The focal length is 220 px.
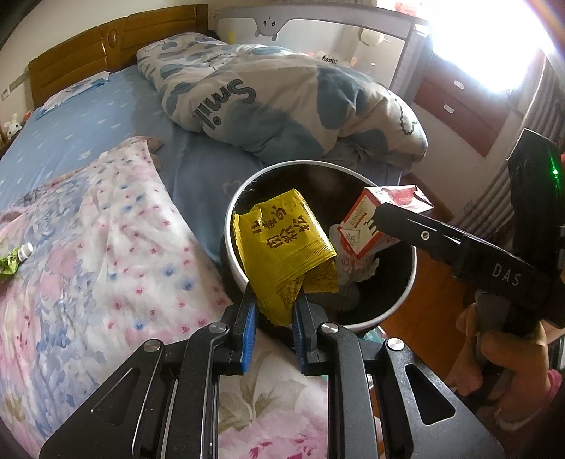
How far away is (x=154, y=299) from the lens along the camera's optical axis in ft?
0.522

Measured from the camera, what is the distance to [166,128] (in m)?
0.477

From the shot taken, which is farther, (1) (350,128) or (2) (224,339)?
(1) (350,128)

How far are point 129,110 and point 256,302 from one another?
0.852 meters

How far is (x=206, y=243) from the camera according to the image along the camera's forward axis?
0.297 metres

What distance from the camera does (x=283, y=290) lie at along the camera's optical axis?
99mm

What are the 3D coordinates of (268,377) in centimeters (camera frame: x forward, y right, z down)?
(13.3, -0.3, 10.6)

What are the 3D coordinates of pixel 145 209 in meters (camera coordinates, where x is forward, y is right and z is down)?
(0.215, -0.143, -0.025)

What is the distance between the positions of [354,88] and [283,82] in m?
0.131

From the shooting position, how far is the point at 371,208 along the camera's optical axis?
5.31 inches

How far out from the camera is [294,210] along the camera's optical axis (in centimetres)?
11.1

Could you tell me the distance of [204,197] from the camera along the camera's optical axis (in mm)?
339

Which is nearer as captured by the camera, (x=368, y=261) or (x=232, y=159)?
(x=368, y=261)

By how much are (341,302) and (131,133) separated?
644mm

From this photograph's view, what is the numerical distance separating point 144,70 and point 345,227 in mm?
1423

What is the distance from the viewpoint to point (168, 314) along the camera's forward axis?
0.154 m

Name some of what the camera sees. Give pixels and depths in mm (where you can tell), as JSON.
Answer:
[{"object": "round white-rimmed bin", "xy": [231, 215]}, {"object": "green squeeze pouch", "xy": [12, 263]}, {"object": "yellow sachet", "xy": [282, 243], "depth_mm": 105}]

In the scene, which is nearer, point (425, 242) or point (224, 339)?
point (224, 339)
